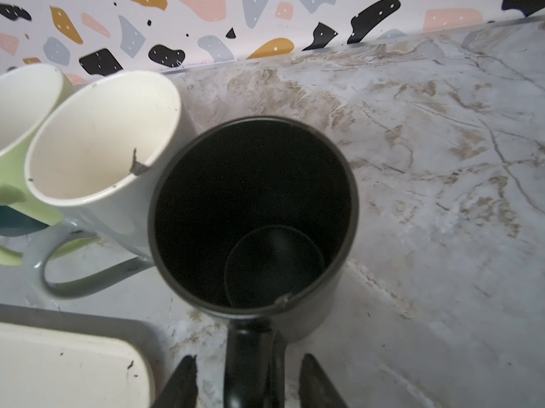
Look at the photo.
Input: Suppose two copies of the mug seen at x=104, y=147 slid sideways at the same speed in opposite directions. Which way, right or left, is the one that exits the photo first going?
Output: left
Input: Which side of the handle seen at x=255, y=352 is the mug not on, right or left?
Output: right
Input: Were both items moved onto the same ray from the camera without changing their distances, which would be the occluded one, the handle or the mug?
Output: the mug
